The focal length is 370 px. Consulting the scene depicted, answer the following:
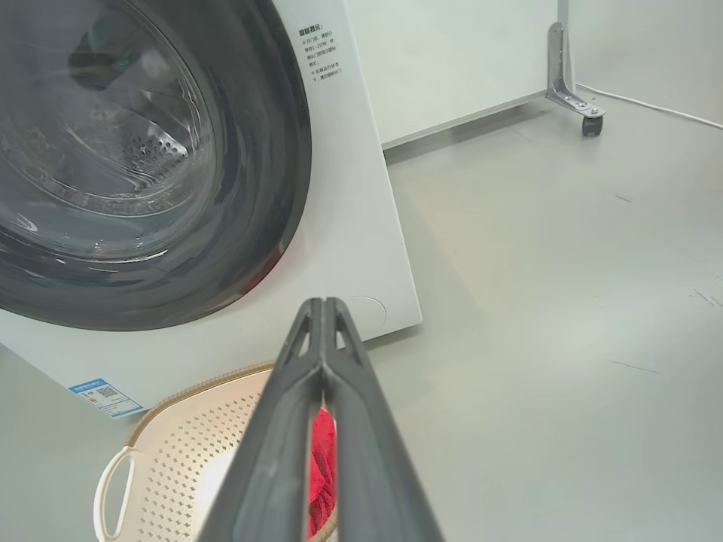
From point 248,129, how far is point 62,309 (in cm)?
34.1

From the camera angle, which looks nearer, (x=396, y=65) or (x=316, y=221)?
(x=316, y=221)

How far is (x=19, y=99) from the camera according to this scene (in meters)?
0.382

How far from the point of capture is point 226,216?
442mm

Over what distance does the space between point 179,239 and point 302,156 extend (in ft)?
0.617

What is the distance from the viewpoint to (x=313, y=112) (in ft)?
1.352

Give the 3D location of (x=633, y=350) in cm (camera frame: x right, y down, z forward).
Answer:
(39.5, 11.5, 54.6)

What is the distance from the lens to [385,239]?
531 millimetres

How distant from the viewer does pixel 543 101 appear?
1.164 metres

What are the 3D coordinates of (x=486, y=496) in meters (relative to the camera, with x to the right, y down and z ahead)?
(0.157, 0.283, 0.452)

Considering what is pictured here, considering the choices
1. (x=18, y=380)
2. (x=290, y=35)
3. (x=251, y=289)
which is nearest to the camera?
(x=290, y=35)

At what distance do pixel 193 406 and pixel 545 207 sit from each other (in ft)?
2.601

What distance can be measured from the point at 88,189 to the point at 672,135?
1170 millimetres

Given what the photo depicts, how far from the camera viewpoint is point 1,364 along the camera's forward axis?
974mm

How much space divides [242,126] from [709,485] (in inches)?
25.74

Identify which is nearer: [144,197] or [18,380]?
[144,197]

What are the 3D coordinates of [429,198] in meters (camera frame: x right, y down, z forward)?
(0.175, -0.189, 0.995)

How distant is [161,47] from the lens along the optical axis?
36.8cm

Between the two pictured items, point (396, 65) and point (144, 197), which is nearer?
point (144, 197)

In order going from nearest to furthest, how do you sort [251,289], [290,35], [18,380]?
[290,35], [251,289], [18,380]

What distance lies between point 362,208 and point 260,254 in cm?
14.6

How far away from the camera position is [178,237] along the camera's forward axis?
45.5 centimetres

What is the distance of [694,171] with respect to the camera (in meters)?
0.787
